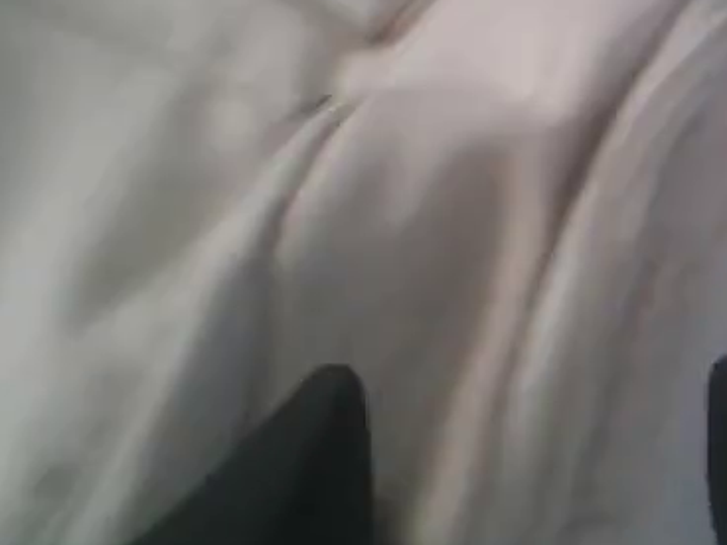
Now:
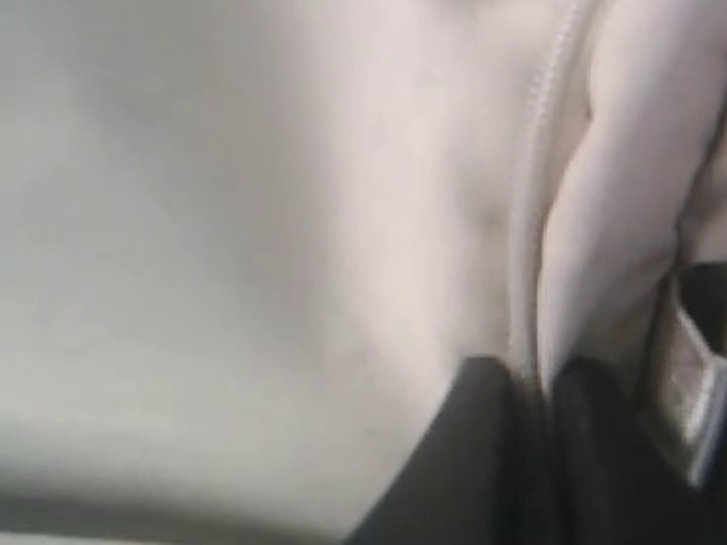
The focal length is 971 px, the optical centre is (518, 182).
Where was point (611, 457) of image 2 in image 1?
on the gripper
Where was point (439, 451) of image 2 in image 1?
on the gripper
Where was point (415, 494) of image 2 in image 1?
on the gripper
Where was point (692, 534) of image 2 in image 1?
on the gripper
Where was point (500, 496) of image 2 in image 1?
on the gripper
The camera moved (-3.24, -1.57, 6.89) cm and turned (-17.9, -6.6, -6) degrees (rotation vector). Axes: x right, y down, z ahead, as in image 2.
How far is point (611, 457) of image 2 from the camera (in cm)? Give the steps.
Match in image 1: it moves with the camera, so can't triangulate
Depth ≈ 9.2 cm
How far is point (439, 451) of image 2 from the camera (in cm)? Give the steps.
Match in image 1: it moves with the camera, so can't triangulate
Depth ≈ 9.5 cm
